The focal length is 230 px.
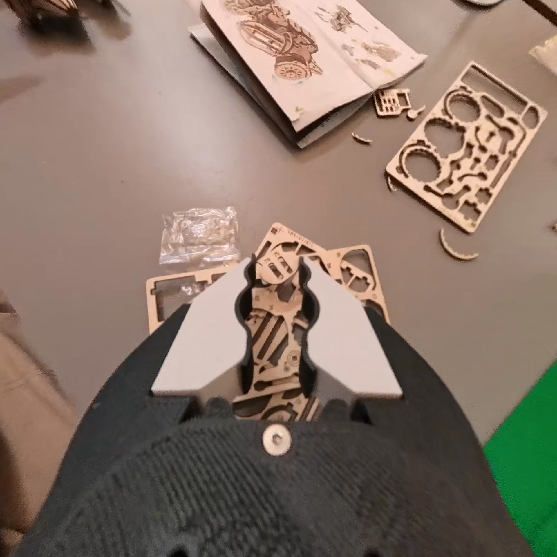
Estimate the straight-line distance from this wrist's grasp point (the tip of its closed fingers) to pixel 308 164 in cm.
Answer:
10.0

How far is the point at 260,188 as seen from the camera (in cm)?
19.3

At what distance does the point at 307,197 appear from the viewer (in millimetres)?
194

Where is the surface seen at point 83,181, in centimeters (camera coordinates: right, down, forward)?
(-15.4, -7.6, 18.4)

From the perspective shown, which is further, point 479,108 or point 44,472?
point 479,108

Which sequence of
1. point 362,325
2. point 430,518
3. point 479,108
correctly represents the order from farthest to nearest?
1. point 479,108
2. point 362,325
3. point 430,518

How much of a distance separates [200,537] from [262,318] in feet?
0.420

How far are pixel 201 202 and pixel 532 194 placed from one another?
11.44 inches

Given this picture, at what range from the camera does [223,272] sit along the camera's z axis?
16.9cm

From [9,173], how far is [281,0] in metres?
0.267

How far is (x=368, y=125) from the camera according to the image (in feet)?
0.704

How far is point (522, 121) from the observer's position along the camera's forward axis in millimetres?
226

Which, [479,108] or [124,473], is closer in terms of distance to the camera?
[124,473]

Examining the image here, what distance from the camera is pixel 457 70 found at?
0.236 m

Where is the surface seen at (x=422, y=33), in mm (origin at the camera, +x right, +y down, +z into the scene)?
(151, -257, 245)

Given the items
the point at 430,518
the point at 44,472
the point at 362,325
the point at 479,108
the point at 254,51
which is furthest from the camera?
the point at 479,108

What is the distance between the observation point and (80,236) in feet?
0.573

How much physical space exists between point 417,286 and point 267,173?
152mm

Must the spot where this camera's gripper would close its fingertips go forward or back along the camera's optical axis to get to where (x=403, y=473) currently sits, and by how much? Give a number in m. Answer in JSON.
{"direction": "back", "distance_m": 0.108}

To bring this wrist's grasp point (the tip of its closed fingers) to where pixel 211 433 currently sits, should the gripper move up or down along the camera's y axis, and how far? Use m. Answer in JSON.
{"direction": "down", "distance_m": 0.048}

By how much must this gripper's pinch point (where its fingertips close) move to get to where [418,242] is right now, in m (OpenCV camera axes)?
(0.115, -0.015, 0.039)

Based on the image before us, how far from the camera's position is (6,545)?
13.6 cm

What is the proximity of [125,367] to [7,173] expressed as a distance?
0.747 feet

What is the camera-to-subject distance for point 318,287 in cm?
10.4

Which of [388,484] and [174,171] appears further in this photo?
[174,171]

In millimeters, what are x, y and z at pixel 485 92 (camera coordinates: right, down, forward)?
(200, -180, 226)

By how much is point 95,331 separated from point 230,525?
0.169m
